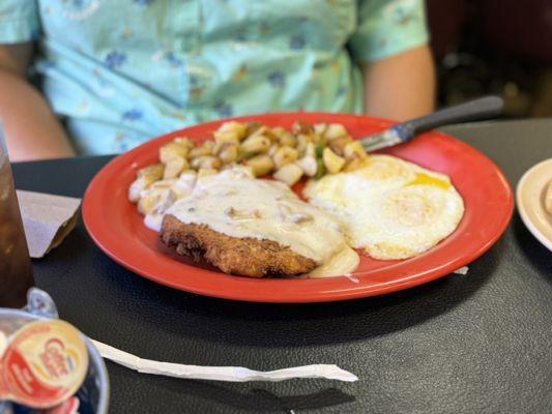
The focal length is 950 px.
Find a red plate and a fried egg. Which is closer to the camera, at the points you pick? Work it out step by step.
Red plate: at (369, 274), depth ≈ 61.1 cm
Fried egg: at (390, 207), depth ≈ 70.0 cm
Compare the depths: 61.1 < 70.0
Closer: red plate
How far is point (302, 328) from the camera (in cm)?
60.0
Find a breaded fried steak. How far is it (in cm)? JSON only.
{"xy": [254, 228], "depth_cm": 64.1}
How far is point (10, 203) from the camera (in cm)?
57.5
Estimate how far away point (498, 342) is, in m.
0.586
